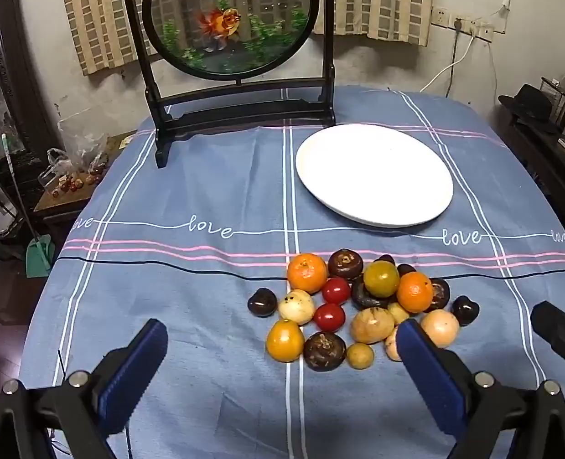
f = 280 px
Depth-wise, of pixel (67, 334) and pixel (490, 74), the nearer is pixel (67, 334).
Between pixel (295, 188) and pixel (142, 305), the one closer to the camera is pixel (142, 305).
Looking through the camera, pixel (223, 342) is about 0.275 metres away.
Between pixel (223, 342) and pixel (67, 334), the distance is 0.229 metres.
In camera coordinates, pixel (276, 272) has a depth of 0.339 metres.
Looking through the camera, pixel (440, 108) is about 0.581 metres away.
